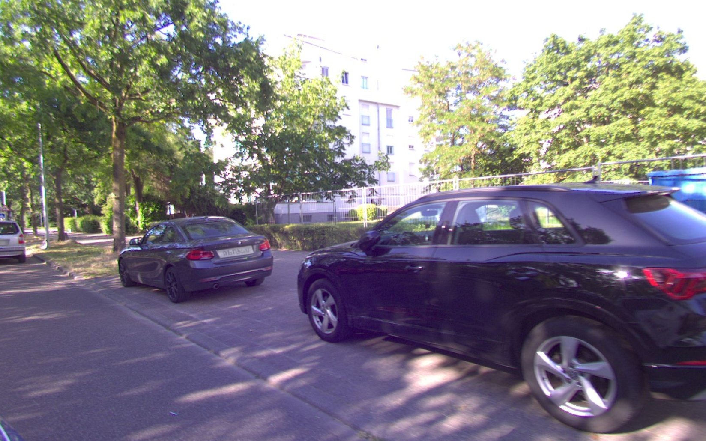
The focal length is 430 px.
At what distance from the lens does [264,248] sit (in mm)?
7829

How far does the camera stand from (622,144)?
20.3 m

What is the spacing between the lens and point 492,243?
3.30 meters

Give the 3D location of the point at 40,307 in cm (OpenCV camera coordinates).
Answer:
(-564, 152, 756)

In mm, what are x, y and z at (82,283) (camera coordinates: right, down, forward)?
(-6780, 1541, 10501)

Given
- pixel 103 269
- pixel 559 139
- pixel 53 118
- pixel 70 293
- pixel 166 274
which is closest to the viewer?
pixel 166 274

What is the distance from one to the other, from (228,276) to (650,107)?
22000 millimetres

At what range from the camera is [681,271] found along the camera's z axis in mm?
2429

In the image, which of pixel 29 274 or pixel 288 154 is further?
pixel 288 154

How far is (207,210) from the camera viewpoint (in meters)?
32.4

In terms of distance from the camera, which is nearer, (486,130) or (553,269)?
(553,269)

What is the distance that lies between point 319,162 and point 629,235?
19.8 meters

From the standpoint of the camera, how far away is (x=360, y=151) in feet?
141

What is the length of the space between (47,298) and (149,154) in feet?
63.3

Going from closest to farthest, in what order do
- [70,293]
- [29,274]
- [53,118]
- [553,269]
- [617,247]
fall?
1. [617,247]
2. [553,269]
3. [70,293]
4. [29,274]
5. [53,118]

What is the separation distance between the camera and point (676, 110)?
66.2 feet

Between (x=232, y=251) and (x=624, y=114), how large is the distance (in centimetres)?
2176

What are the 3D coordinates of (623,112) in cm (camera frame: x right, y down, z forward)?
(1333, -518, 2145)

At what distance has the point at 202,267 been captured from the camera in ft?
22.5

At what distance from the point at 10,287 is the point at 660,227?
1292 centimetres

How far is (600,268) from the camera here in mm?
2638

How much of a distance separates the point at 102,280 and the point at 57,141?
622 inches
